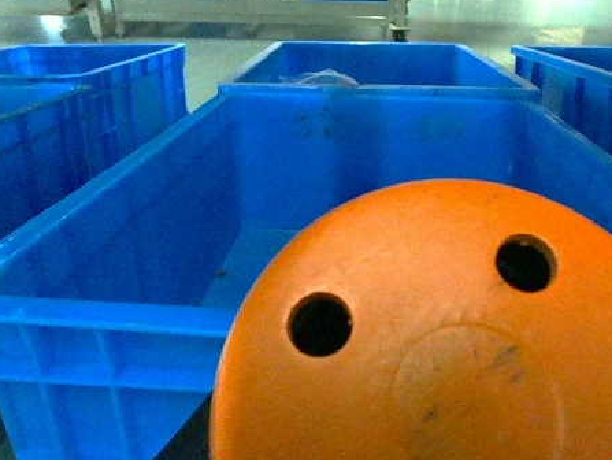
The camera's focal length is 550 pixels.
The segment joining pixel x=299, y=430 and the orange cap at x=471, y=378 has a length of 2.2 cm.
The z-distance from the camera to pixel x=375, y=249 is 7.8 cm.
Of pixel x=597, y=310 and pixel x=310, y=230, the one nearer the lens is pixel x=597, y=310.
The distance between the lens and the orange cap at x=471, y=378 is 6.7 cm.
